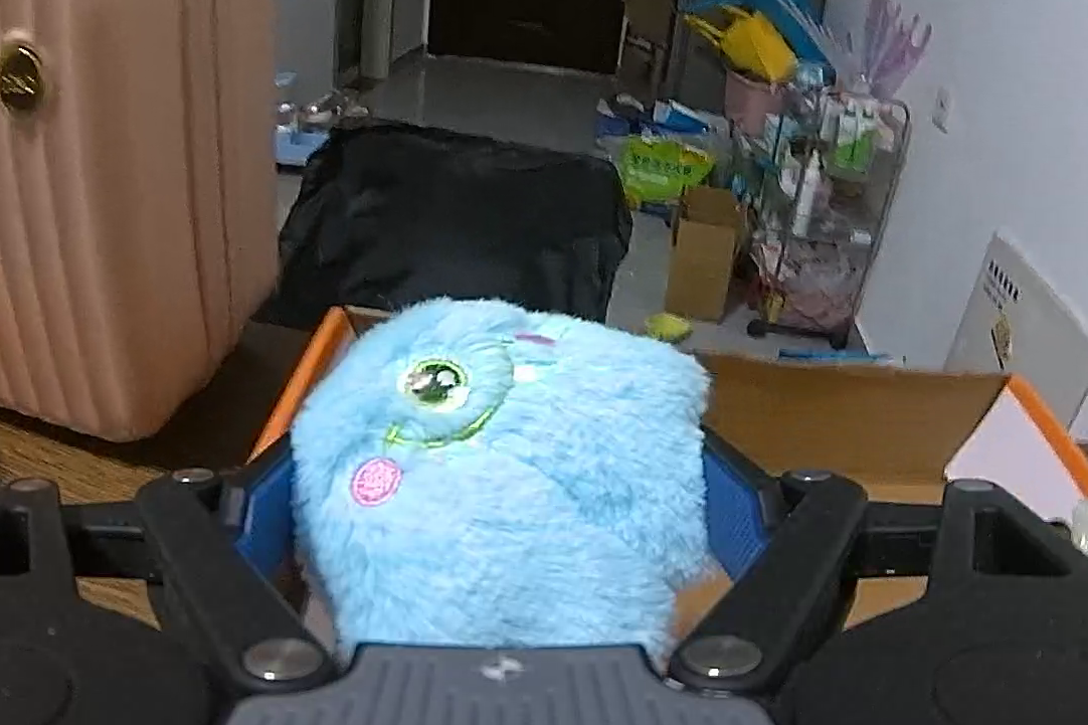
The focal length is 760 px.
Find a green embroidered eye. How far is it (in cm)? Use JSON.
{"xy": [438, 384], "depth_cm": 13.3}
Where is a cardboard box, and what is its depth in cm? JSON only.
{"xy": [707, 234], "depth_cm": 191.7}
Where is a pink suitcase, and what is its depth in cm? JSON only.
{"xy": [14, 117], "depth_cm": 23.3}
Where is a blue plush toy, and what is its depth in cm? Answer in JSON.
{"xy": [500, 471], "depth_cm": 11.9}
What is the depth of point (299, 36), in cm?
288.7
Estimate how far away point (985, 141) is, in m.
1.256
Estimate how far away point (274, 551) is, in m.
0.110
